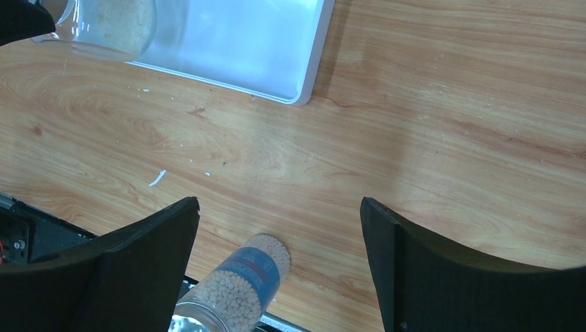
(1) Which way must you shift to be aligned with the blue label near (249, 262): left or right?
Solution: The blue label near (249, 262)? left.
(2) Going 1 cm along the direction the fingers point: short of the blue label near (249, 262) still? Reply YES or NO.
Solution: YES
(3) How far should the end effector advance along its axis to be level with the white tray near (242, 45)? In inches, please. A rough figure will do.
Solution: 8 in forward.
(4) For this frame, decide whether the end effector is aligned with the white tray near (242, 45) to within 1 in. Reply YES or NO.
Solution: NO
